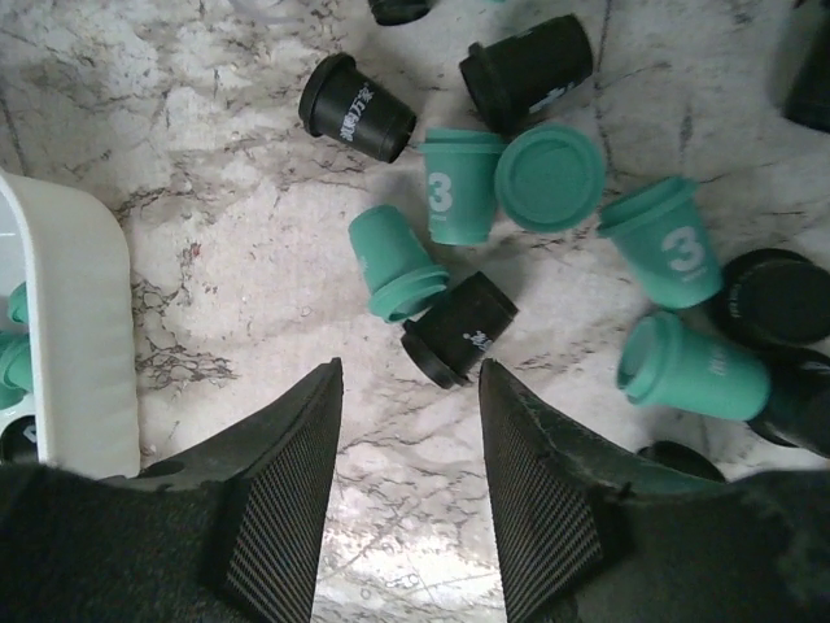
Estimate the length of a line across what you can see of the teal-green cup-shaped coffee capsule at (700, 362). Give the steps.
Real size ≈ 2.7 cm
Endpoints: (678, 407), (713, 338)
Size in the image = √((713 − 678)² + (407 − 338)²) = 77 px
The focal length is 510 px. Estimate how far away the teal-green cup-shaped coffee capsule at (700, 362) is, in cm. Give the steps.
Depth = focal length × real size / size in the image = 510 × 2.7 / 77 = 17.9 cm
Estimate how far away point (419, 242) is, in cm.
21.3
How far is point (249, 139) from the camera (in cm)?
25.1
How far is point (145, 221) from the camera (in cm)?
27.6
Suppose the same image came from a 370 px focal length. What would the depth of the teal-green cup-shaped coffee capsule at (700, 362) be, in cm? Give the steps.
Depth = focal length × real size / size in the image = 370 × 2.7 / 77 = 13.0 cm
